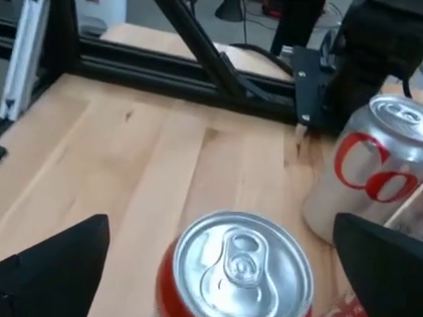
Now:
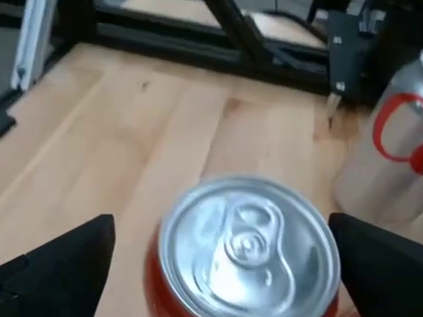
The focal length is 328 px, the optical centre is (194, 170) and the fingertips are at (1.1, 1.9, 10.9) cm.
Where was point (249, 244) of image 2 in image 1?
[242, 267]
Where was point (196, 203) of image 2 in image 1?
[199, 232]
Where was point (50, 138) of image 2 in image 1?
[42, 168]
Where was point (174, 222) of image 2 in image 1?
[183, 248]
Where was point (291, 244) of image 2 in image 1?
[275, 267]
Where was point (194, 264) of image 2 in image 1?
[201, 283]
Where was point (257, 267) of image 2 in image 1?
[249, 285]
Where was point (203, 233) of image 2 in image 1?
[206, 257]
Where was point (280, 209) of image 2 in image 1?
[265, 238]
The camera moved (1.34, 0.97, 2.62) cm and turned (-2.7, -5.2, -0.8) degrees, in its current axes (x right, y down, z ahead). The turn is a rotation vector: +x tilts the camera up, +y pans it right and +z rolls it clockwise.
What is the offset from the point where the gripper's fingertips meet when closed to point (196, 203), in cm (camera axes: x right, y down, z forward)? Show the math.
Same point in image 1: (199, 232)
Lens distortion: small
Without the rotation = (199, 232) rotated by (2.7, 5.2, 0.8) degrees = (228, 217)
Shift in x = 228 - 196 = 32 px
Pixels from centre = 228 - 194 = 34 px
Depth = (focal length · move right - pixels from centre · move ahead) / shift = (328 · 1.34 - 34 · 2.62) / 32 = (439.52 - 89.08) / 32 = 350.44 / 32 = 11.0 cm
Right of the camera = (x - centre x) · depth / focal length = (196 - 194) · 11.0 / 328 = 0.1 cm
Down from the camera = (y - centre y) · depth / focal length = (203 - 170) · 11.0 / 328 = 1.1 cm
Offset = (right, down, depth) - fingertips = (0.1, 1.1, 11.0) - (1.1, 1.9, 10.9) = (-1.0, -0.8, 0.1) cm
Would the fingertips close on that exact spot? yes
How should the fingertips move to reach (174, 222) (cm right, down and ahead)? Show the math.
Same point in image 1: (183, 248)
Lens distortion: small
Without the rotation = (183, 248) rotated by (2.7, 5.2, 0.8) degrees = (212, 232)
Shift in x = 212 - 174 = 38 px
Pixels from centre = 212 - 194 = 18 px
Depth = (focal length · move right - pixels from centre · move ahead) / shift = (328 · 1.34 - 18 · 2.62) / 38 = (439.52 - 47.16) / 38 = 392.36 / 38 = 10.3 cm
Right of the camera = (x - centre x) · depth / focal length = (174 - 194) · 10.3 / 328 = -0.6 cm
Down from the camera = (y - centre y) · depth / focal length = (222 - 170) · 10.3 / 328 = 1.6 cm
Offset = (right, down, depth) - fingertips = (-0.6, 1.6, 10.3) - (1.1, 1.9, 10.9) = (-1.7, -0.3, -0.6) cm
Would the fingertips close on that exact spot? yes
